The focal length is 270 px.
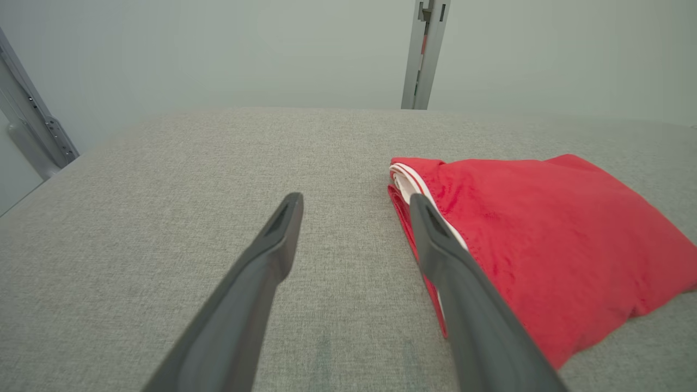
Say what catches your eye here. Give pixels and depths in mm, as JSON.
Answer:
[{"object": "garment", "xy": [544, 239], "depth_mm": 179}]

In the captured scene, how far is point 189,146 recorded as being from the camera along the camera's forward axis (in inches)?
12.49

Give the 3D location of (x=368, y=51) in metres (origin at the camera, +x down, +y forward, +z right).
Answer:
(-0.330, 0.648, 0.045)

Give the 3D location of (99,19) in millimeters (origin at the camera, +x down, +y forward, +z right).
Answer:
(-386, 574, -584)

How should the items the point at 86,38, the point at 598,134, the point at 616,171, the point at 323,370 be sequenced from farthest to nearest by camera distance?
the point at 86,38 > the point at 598,134 > the point at 616,171 > the point at 323,370

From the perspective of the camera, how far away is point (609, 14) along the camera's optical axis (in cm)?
60.9

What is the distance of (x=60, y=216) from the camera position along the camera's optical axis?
0.23 meters

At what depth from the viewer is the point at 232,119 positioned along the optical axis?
387 millimetres

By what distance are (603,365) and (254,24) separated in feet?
2.49

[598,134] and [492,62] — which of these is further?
[492,62]

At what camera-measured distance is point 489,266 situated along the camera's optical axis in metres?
0.17

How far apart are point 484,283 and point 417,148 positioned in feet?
0.86

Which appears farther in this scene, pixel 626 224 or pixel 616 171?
pixel 616 171

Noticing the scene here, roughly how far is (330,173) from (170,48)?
63.2 centimetres

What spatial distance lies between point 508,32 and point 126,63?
0.95 meters

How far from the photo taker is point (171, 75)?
66.0 centimetres

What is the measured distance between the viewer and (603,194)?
0.20 metres

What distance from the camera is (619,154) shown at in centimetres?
32.4
